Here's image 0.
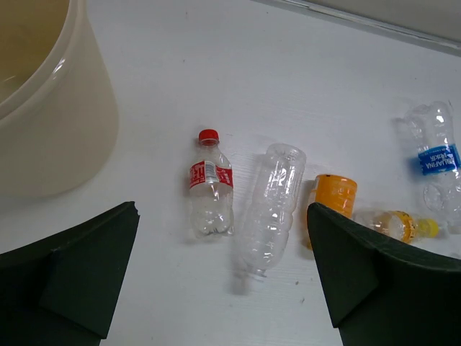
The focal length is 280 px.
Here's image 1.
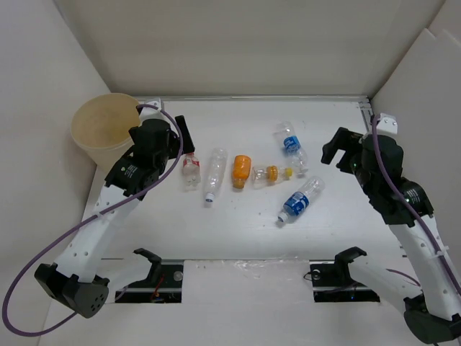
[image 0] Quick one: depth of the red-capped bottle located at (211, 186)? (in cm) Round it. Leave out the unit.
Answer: 37
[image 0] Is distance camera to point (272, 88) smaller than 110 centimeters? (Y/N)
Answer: Y
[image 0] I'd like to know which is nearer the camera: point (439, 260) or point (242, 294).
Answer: point (439, 260)
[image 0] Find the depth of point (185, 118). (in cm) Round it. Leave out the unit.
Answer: 44
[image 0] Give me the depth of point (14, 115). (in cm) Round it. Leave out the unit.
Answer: 18
